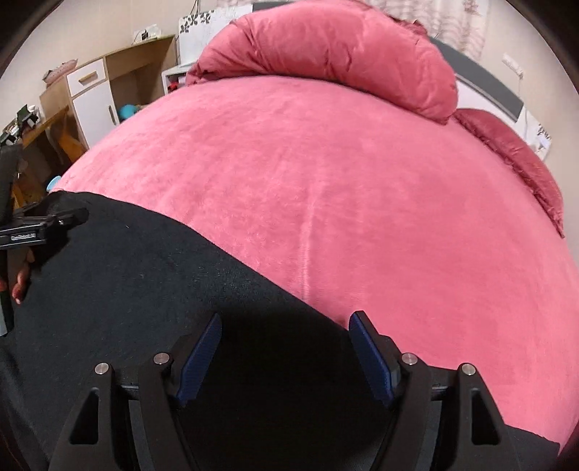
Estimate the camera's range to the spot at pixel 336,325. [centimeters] 12.0 cm.
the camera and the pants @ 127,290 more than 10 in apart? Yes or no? No.
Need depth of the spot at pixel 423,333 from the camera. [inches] 4.9 in.
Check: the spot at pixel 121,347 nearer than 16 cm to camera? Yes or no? Yes.
